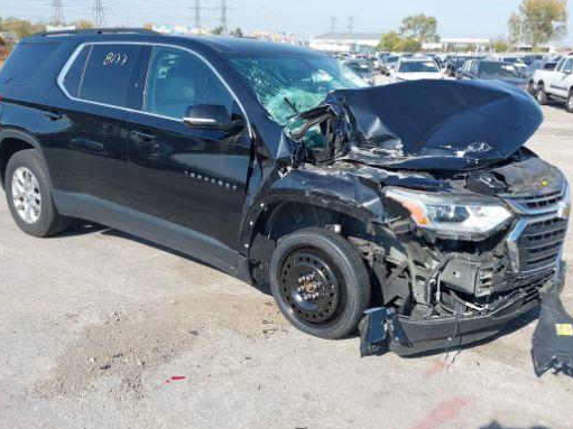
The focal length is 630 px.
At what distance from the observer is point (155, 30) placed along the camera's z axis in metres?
5.43

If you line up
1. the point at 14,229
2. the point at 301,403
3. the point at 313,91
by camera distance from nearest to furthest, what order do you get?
the point at 301,403
the point at 313,91
the point at 14,229

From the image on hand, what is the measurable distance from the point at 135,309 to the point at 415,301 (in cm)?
209

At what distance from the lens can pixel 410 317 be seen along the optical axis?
12.2ft

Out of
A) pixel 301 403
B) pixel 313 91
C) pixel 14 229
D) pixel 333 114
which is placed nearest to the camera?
pixel 301 403

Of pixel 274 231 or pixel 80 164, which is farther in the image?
pixel 80 164

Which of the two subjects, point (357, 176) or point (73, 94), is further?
point (73, 94)

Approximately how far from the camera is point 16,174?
249 inches

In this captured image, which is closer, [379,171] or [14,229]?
[379,171]

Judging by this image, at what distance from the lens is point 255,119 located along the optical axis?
4302mm

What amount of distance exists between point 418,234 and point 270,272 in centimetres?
118

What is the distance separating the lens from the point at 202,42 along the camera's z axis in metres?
4.81

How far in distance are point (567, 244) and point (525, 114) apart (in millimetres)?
2693

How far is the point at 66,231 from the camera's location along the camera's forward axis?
21.6 feet

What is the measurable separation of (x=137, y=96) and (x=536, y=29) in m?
84.0

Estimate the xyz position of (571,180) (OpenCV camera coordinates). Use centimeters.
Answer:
(423, -50, 937)

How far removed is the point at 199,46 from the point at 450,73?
2194 cm

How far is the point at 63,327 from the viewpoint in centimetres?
436

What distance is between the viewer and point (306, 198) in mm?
3948

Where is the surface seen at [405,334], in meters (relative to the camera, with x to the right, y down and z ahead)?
(0.69, 0.70, 3.68)

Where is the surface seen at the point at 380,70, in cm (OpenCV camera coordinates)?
(637, -979, 4261)

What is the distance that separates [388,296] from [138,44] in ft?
9.61

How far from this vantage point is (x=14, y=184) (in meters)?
6.38
